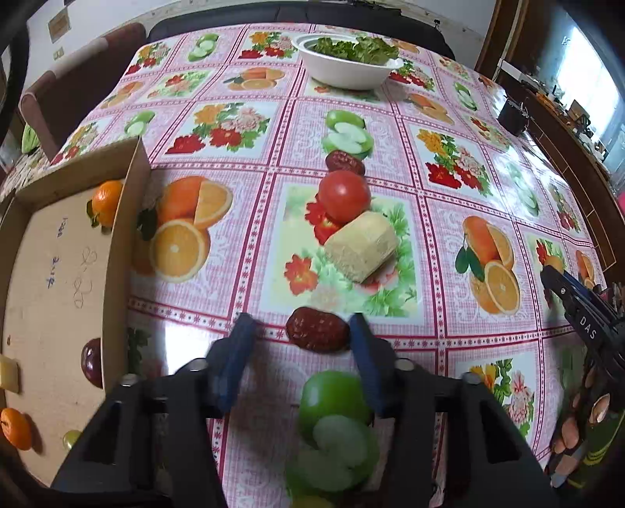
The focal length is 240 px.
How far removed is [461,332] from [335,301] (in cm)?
8.9

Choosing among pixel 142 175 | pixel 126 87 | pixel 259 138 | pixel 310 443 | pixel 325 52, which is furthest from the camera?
pixel 126 87

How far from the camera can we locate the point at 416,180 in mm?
183

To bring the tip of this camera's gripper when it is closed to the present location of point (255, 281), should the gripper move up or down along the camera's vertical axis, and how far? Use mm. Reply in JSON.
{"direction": "up", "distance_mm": 21}

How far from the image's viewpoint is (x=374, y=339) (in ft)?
0.31

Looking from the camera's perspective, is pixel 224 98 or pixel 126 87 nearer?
pixel 224 98

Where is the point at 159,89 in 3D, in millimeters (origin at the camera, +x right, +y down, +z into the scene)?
(-215, -254, 253)

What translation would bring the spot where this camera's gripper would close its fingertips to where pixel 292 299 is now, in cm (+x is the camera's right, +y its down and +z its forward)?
(-0.4, -1.1, 0.3)

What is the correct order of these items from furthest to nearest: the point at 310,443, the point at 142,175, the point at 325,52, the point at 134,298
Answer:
the point at 325,52
the point at 142,175
the point at 134,298
the point at 310,443

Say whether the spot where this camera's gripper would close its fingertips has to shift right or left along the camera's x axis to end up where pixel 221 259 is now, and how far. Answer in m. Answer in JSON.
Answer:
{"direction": "left", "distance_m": 0.048}

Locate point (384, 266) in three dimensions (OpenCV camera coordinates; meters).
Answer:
(0.053, 0.006, 0.145)

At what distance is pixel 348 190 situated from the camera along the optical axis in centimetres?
13.9

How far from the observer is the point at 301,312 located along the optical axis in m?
0.12

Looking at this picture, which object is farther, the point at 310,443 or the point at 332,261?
the point at 332,261

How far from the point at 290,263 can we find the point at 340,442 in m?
0.11

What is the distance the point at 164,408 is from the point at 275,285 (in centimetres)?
9.0

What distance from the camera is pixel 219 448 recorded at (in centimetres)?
9.1

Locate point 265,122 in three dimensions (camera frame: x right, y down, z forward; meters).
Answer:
(-0.035, -0.130, 0.206)

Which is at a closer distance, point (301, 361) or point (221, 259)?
point (301, 361)

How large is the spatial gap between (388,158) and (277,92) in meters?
0.16

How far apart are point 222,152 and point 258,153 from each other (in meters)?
0.03

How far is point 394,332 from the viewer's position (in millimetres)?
126

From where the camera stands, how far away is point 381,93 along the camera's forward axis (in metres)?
0.26

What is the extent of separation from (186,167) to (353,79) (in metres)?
0.21

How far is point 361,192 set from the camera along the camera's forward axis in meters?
0.14

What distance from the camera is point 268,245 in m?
0.15

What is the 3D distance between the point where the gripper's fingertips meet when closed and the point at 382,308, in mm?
48
